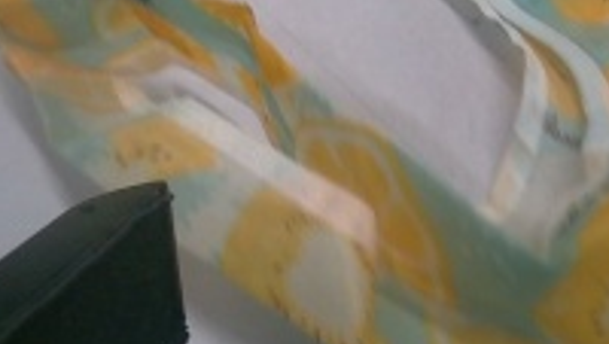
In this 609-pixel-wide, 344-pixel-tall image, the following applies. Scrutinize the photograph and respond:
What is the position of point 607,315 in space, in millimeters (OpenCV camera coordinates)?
(51, 25, 106)

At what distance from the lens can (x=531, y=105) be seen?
16.9 centimetres

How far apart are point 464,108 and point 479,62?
1.7cm

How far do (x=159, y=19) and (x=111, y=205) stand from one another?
0.318 ft

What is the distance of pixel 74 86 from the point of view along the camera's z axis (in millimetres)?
182

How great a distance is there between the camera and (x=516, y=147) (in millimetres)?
168

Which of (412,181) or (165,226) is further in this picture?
(412,181)

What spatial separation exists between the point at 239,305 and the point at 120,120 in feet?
0.172

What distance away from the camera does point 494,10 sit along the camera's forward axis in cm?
19.4

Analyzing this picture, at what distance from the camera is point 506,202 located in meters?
0.161

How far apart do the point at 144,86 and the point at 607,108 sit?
124mm

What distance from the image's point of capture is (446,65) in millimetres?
191

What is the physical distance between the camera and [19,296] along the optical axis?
68mm

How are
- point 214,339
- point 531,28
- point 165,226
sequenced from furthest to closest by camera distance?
1. point 531,28
2. point 214,339
3. point 165,226

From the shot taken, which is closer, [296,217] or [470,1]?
[296,217]

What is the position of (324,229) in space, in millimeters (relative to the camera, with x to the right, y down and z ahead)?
(4, 11, 126)

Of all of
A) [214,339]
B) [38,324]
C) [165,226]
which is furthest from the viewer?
[214,339]

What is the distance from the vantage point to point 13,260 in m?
0.076

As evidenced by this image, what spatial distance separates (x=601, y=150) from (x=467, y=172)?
0.116 ft

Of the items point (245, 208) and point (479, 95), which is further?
point (479, 95)

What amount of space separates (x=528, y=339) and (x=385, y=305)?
2.8 cm

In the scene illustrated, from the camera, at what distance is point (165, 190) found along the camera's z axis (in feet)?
0.301

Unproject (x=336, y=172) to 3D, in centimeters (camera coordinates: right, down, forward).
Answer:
(0.7, 0.0, 12.8)
